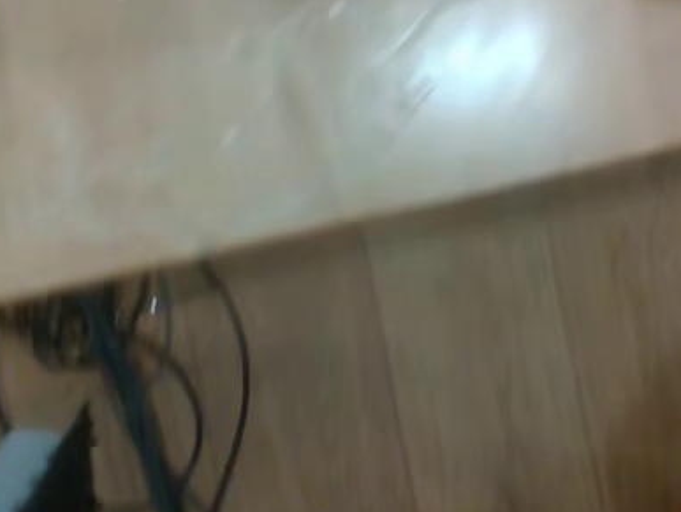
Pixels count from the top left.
If you stretched a string from the surface at (233,217) straight to the surface at (549,263), how long would it be? approximately 32.6 inches
If you stretched a string from the surface at (477,65) straight to the surface at (651,118), how long would it be? approximately 2.6 inches
If you stretched a string from the surface at (64,80) straight to the surface at (620,264), how long would it be? approximately 35.0 inches
